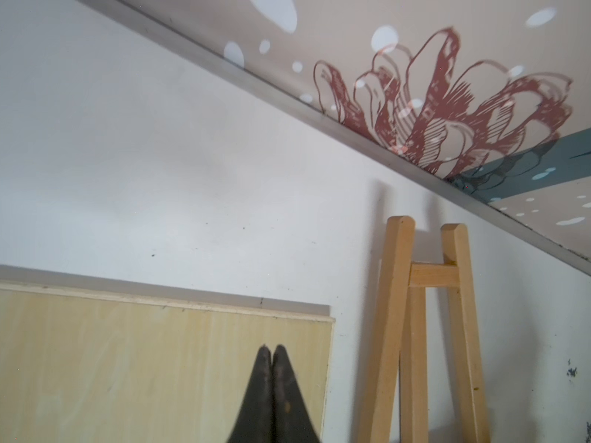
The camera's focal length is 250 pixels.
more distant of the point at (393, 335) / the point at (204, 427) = the point at (393, 335)
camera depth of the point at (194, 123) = 0.17 m
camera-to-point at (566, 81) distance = 0.19 m
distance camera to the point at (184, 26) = 0.19 m
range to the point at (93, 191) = 0.14 m
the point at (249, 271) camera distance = 0.18 m
